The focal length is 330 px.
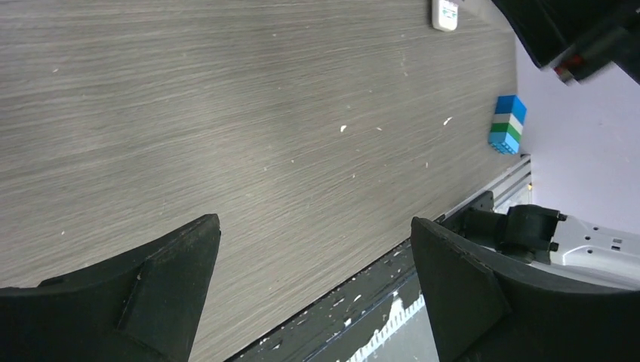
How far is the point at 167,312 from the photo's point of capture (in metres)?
0.099

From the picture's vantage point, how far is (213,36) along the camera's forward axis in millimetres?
296

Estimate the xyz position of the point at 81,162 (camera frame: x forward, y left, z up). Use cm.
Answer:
(24.3, 18.0, 1.5)

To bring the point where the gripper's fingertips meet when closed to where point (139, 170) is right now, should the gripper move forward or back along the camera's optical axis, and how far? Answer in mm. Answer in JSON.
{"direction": "forward", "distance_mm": 119}

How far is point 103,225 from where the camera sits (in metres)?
0.256

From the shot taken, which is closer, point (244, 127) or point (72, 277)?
point (72, 277)

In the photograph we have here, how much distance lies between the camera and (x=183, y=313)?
111 mm

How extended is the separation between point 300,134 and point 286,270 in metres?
0.153

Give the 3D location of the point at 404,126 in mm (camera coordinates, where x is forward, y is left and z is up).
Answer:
(472, -122, 80)

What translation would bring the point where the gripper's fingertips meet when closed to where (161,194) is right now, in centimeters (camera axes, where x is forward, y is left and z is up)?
(13.1, 13.3, 0.7)

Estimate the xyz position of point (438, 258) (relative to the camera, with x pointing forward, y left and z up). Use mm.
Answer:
(115, -42, -27)

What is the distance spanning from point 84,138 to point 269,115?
16.0 centimetres

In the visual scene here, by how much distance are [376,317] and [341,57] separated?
354mm

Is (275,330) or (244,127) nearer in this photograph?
(244,127)

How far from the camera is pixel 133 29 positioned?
25.6cm

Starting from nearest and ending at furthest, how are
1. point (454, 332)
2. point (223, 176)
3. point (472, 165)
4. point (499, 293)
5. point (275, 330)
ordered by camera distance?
point (499, 293)
point (454, 332)
point (223, 176)
point (275, 330)
point (472, 165)

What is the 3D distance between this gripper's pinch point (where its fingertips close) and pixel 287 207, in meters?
0.214

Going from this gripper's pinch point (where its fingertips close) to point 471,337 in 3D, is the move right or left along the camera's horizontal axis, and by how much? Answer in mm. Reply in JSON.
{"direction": "right", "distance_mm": 45}

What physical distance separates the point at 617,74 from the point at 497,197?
11.78 inches

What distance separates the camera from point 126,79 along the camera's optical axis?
0.257 metres

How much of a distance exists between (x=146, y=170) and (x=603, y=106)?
788 mm

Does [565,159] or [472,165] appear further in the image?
[565,159]

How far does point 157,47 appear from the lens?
0.268 metres

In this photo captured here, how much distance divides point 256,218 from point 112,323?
0.267 meters

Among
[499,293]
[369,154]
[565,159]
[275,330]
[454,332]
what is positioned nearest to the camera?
[499,293]

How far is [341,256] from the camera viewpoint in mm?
418

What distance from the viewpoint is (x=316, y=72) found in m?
0.370
